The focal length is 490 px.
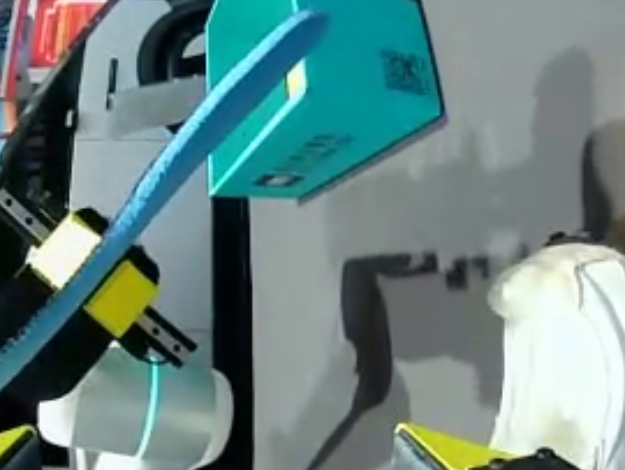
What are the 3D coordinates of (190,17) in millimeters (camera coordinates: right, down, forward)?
(-713, -1385, 2822)

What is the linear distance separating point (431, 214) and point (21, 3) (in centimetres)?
737.1

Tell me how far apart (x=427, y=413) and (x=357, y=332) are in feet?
0.531

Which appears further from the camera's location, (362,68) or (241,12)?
(241,12)

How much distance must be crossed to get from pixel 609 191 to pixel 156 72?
279.6 centimetres

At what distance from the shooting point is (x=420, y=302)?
0.473 metres

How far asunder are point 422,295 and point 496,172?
0.148 m

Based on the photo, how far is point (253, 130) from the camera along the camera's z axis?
750mm

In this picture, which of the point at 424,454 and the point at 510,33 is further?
the point at 510,33

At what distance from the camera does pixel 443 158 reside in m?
0.443

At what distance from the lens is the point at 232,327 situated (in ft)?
8.698

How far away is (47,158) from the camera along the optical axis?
2368mm

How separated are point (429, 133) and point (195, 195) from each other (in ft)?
7.700

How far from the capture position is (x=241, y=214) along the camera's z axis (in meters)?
2.775

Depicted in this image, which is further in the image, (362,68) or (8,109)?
(8,109)

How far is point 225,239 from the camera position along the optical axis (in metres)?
2.711

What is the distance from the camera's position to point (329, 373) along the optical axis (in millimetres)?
654

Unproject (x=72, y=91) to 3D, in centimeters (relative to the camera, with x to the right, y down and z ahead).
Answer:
(-132.7, -84.3, 247.4)

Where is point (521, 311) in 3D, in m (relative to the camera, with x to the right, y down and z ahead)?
(0.103, 0.035, 0.221)

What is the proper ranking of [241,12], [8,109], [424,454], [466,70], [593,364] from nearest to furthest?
[424,454] → [593,364] → [466,70] → [241,12] → [8,109]

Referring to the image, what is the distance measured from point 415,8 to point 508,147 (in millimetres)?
183

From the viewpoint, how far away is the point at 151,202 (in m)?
0.145

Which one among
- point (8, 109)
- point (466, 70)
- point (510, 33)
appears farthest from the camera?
point (8, 109)
